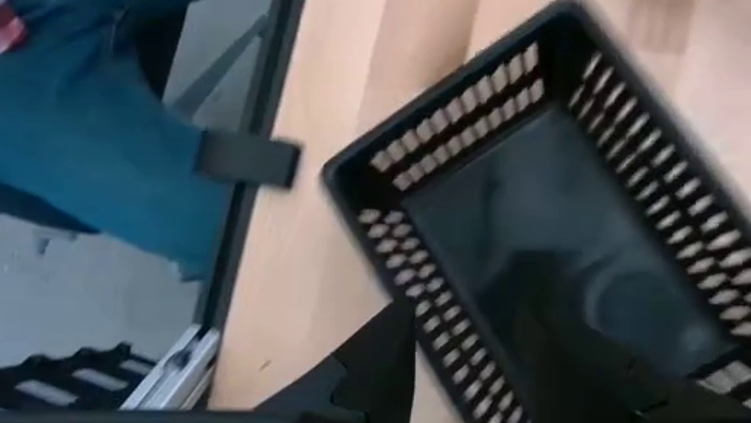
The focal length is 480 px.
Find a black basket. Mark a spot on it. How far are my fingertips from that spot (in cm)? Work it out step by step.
Where the fingertips would meet: at (466, 313), depth ≈ 10.9 cm
Black basket: at (530, 195), depth ≈ 20.9 cm
Ahead = object depth - fingertip depth = 20.9 - 10.9 = 10.0 cm
Right of the fingertips ≈ 3.8 cm
Down from the fingertips ≈ -3.5 cm
Straight-line distance = sqrt(ahead^2 + right^2 + down^2) = sqrt(10.0^2 + 3.8^2 + (-3.5)^2) = 11.3 cm
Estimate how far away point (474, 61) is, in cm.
17.1
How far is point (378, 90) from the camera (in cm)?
23.1
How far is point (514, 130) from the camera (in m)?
0.212
